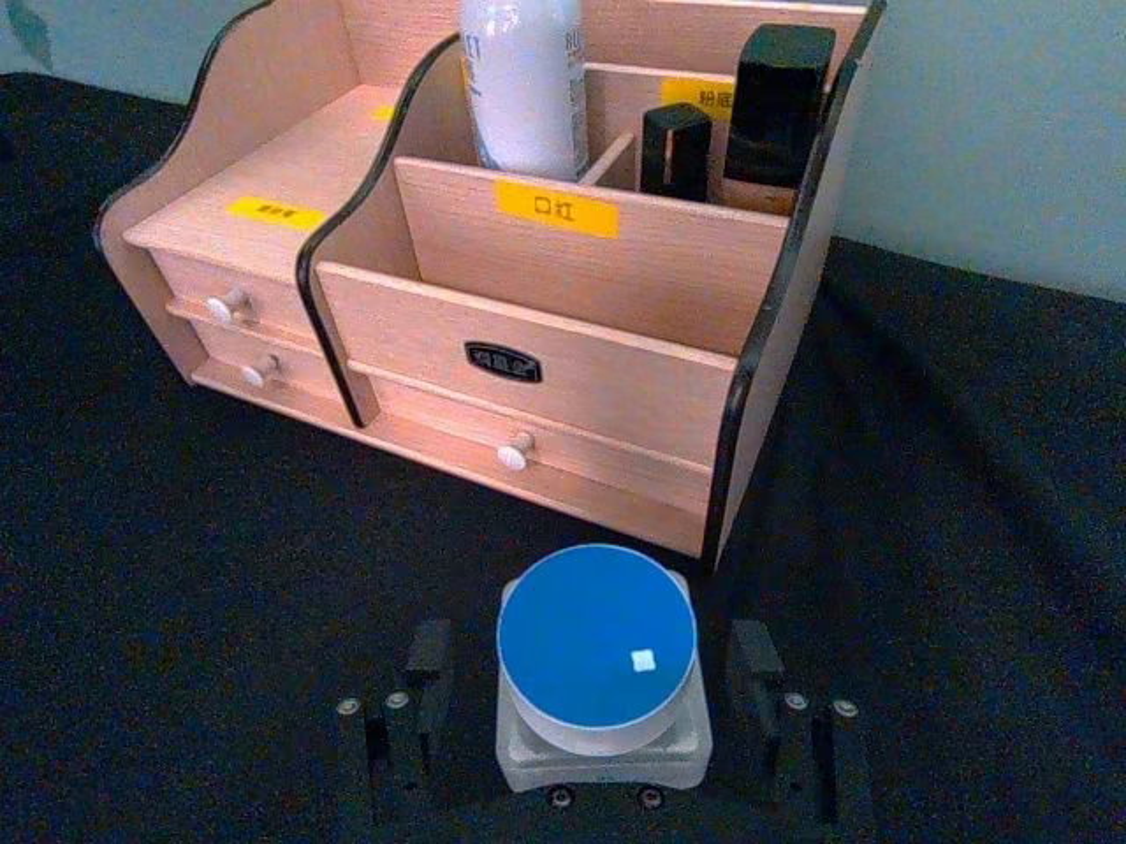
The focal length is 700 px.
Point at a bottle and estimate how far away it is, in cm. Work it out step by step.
Position in the image: (525, 62)
Edge pixels: (468, 93), (582, 87)
Size in pixels = √((582 − 468)² + (93 − 87)²) = 114 px
Real size ≈ 4.2 cm
Depth = focal length × real size / size in pixels = 700 × 4.2 / 114 = 25.8 cm
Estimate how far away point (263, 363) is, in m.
0.32
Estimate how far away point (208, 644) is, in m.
0.25
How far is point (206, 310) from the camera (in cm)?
31.6
